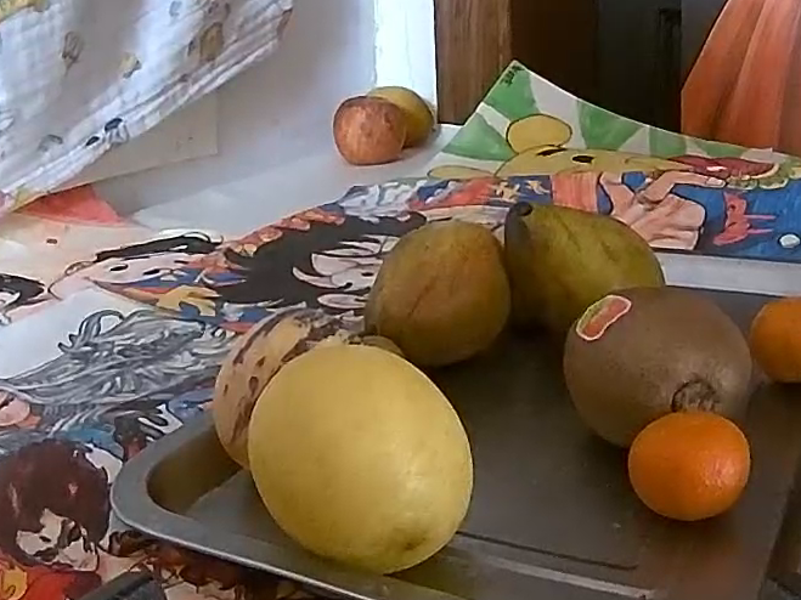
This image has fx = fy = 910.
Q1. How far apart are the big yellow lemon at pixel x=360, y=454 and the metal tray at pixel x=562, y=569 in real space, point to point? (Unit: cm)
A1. They're about 6.3 centimetres apart.

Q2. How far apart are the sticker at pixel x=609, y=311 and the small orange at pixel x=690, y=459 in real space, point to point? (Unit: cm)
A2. They're about 6.1 centimetres apart.

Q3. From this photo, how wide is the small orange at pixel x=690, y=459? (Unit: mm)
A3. Approximately 34 millimetres.

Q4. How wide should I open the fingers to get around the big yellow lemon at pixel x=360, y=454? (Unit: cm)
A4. Looks like 6.1 centimetres.

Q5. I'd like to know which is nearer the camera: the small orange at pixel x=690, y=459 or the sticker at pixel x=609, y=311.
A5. The small orange is closest.

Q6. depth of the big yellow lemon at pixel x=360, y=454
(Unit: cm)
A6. Its depth is about 21.1 centimetres.

